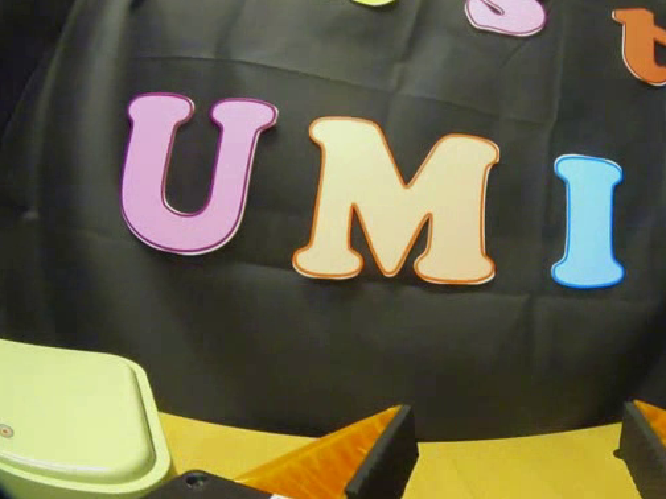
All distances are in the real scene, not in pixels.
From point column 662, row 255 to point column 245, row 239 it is 808 mm.
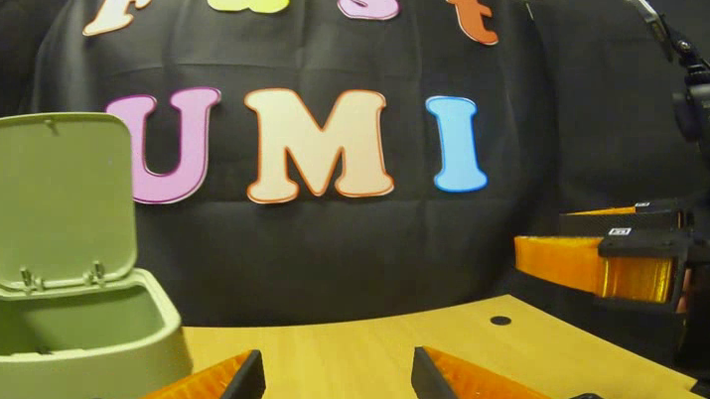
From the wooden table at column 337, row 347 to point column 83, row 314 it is 479 mm.
